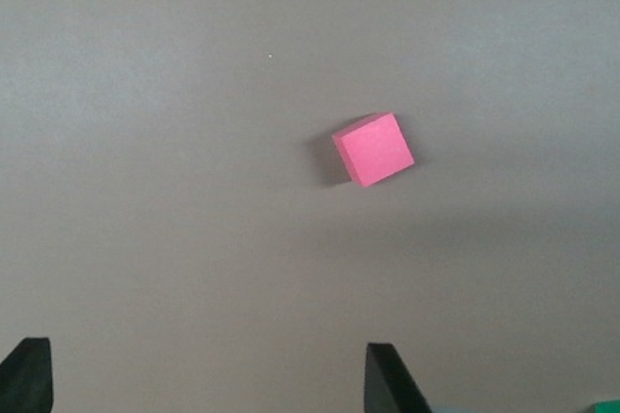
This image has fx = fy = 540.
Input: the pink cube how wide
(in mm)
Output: about 65 millimeters
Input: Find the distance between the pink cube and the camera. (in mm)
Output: about 554 millimeters
